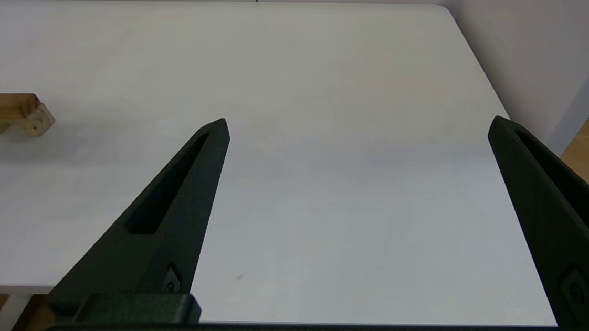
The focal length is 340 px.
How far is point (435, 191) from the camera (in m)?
0.335
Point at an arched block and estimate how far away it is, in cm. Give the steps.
Location: (33, 120)
Edges: (21, 129), (22, 93)
Size in pixels = sqrt((22 - 21)^2 + (129 - 93)^2) = 36 px
Physical size: about 3.9 cm
Depth = focal length * physical size / size in pixels = 340 * 3.9 / 36 = 36.8 cm
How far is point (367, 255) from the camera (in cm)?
28.4
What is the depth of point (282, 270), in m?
0.273
